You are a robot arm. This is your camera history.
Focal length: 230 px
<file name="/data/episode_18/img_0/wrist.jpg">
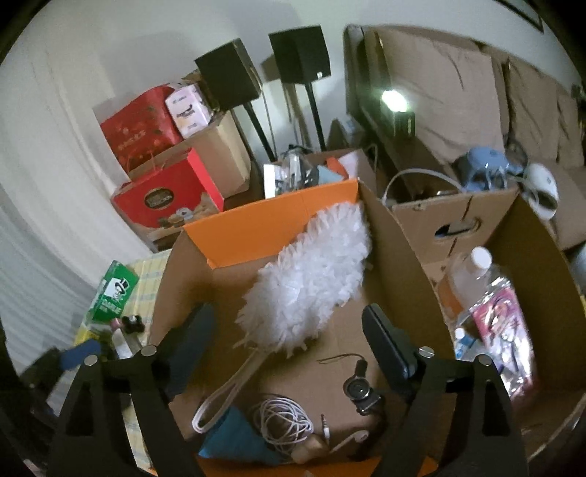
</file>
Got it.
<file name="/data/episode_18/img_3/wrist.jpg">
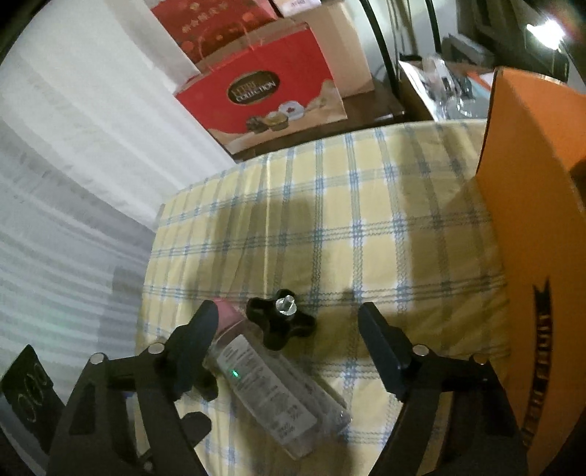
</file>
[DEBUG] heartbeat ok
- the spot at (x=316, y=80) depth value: 36 cm
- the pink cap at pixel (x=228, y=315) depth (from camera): 14 cm
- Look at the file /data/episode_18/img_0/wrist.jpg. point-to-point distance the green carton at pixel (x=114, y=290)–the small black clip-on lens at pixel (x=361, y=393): 42 cm
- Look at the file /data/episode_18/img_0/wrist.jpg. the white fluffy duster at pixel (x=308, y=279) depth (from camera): 21 cm
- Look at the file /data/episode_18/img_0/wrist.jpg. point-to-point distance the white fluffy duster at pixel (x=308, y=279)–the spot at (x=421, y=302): 11 cm
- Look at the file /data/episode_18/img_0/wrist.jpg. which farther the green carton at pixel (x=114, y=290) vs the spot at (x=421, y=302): The green carton at pixel (x=114, y=290)
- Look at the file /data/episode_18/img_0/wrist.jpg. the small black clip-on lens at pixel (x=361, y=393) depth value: 18 cm
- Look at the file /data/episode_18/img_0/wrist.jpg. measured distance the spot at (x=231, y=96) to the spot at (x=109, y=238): 57 cm
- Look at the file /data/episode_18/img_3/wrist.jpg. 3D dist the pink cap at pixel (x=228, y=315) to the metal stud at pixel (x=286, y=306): 4 cm
